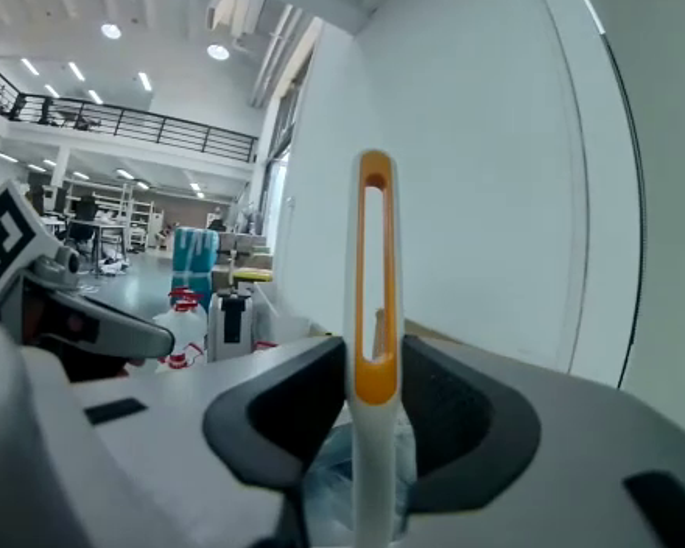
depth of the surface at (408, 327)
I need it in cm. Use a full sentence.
Looking through the camera, the surface at (408, 327) is about 70.0 cm away.
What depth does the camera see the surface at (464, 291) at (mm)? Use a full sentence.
Relative to the camera, the surface at (464, 291) sits at a depth of 543 mm.
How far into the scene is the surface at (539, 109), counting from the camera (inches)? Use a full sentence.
The surface at (539, 109) lies at roughly 12.7 in from the camera.
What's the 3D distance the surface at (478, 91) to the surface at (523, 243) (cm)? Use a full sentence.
From the surface at (478, 91) to the surface at (523, 243) it is 45.8 cm.
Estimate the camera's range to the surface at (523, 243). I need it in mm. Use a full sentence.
The depth of the surface at (523, 243) is 404 mm.
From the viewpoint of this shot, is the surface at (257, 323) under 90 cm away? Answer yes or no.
no
